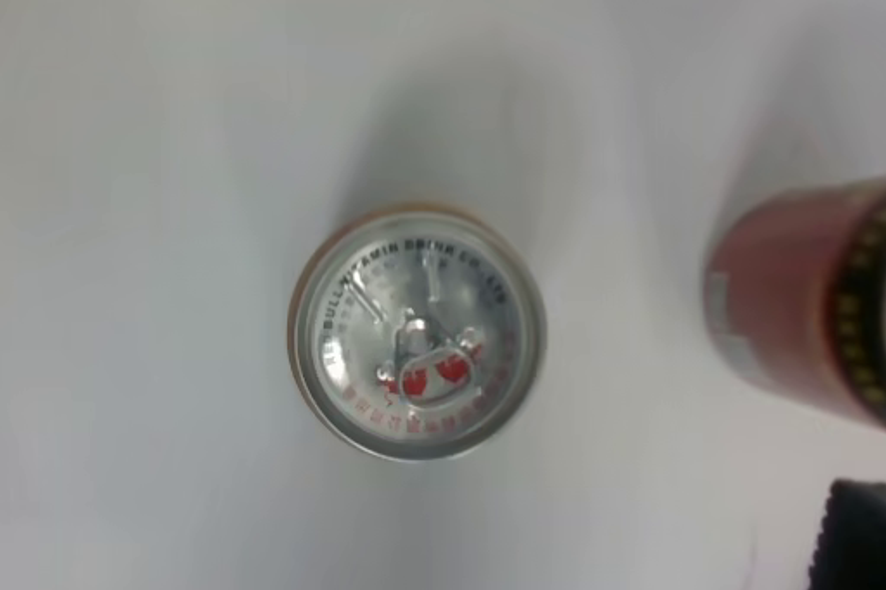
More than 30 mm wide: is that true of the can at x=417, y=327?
Yes
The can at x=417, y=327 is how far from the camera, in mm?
Roughly 242 mm
